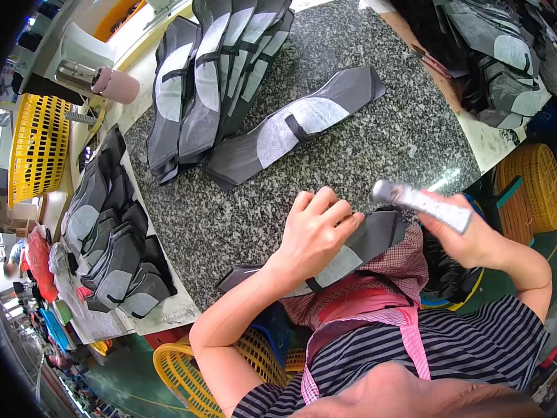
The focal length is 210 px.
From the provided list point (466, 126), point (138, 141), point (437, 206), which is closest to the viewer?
point (437, 206)

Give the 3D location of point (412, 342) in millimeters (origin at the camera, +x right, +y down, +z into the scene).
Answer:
(158, 168, 186)

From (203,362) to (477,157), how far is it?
597mm

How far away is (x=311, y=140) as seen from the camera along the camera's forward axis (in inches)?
12.11

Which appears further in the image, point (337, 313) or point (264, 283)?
point (337, 313)

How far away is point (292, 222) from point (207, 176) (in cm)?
17.4

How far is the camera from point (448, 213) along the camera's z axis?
0.138 meters

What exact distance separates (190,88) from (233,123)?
0.336ft

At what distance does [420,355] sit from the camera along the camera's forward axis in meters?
0.160

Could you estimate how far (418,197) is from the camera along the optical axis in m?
0.167

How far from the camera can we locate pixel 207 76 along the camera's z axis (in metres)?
0.247

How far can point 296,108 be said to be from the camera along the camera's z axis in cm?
28.0

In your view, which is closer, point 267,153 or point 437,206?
point 437,206

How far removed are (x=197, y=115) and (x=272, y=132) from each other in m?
0.125

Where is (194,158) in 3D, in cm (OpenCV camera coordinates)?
(-13.6, -7.9, 31.8)

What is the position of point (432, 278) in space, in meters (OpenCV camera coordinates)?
(0.605, 0.286, 0.658)

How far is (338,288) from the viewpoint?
0.451m

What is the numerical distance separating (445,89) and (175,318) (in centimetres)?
75.4

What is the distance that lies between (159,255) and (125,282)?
0.369 ft

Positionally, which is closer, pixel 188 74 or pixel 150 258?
pixel 188 74

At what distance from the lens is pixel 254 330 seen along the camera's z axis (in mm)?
746

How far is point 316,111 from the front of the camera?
279mm

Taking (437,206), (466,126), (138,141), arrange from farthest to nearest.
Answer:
(138,141)
(466,126)
(437,206)
